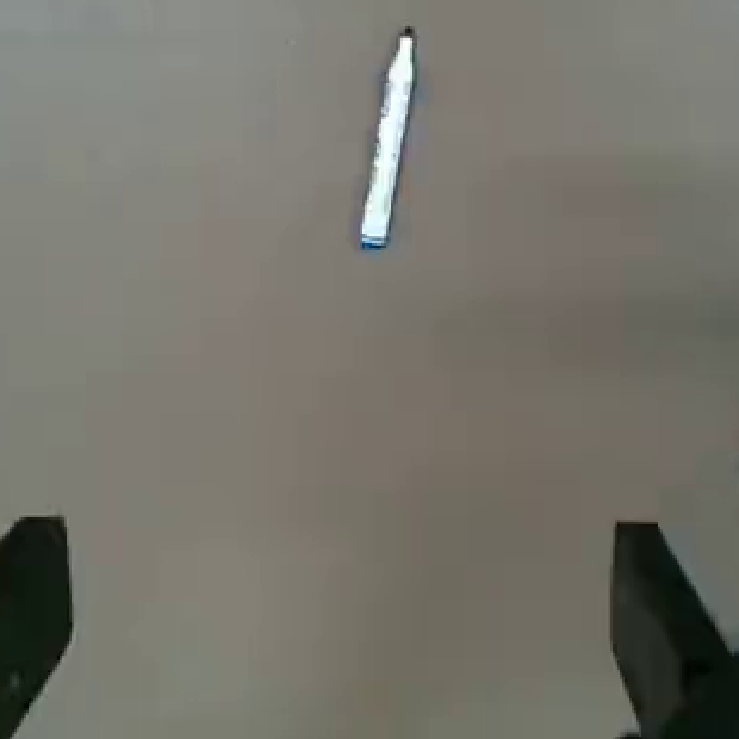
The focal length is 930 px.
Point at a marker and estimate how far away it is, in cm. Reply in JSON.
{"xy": [404, 67], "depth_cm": 55.9}
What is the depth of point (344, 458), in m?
0.602
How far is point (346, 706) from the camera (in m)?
0.629
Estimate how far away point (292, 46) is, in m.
0.562
